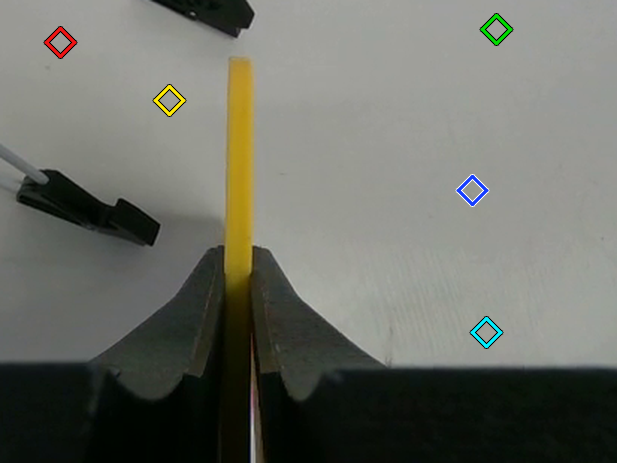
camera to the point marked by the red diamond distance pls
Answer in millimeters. approx. 317 mm
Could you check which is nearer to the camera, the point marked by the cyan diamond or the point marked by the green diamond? the point marked by the cyan diamond
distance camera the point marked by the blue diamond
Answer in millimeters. approx. 412 mm
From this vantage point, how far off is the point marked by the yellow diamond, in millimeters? approx. 337 mm
